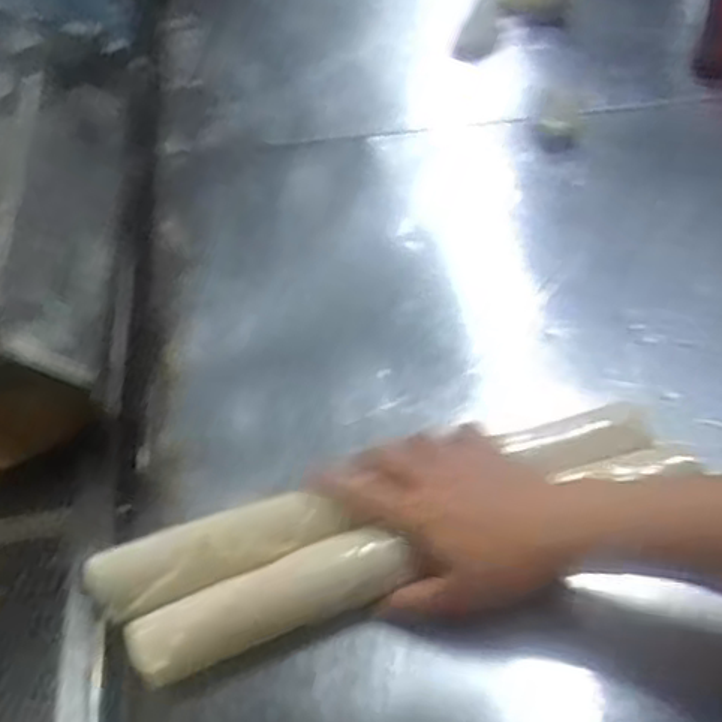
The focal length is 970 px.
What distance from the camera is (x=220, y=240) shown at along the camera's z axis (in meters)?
0.844

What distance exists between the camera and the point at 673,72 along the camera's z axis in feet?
2.959

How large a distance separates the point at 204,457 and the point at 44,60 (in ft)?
1.237

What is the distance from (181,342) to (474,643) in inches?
13.12

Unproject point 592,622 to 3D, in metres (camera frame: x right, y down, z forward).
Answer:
(0.143, 0.161, 0.578)

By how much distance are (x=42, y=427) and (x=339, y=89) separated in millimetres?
480

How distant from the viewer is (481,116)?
979 millimetres

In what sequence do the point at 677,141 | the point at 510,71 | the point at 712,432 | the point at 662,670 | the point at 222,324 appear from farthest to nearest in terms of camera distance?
1. the point at 510,71
2. the point at 677,141
3. the point at 222,324
4. the point at 712,432
5. the point at 662,670

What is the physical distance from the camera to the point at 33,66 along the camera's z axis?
0.829 metres

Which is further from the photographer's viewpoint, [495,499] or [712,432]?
[712,432]

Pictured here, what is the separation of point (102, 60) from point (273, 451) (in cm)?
40.0

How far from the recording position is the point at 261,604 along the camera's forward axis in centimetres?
58.0

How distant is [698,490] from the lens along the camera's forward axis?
508mm

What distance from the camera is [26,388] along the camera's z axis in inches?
26.03

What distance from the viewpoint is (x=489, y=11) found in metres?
0.983

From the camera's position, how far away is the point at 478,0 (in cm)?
98.7

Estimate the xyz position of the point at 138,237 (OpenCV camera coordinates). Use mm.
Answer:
(-182, -100, 817)

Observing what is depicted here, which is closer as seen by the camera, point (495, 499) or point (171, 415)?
point (495, 499)

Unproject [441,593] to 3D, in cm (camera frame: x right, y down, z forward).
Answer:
(4.9, 14.3, 58.0)

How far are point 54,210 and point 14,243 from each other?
0.075 m

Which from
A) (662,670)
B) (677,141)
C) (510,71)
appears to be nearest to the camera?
(662,670)

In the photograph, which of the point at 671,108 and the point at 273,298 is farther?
the point at 671,108

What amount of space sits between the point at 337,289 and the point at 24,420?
0.867ft
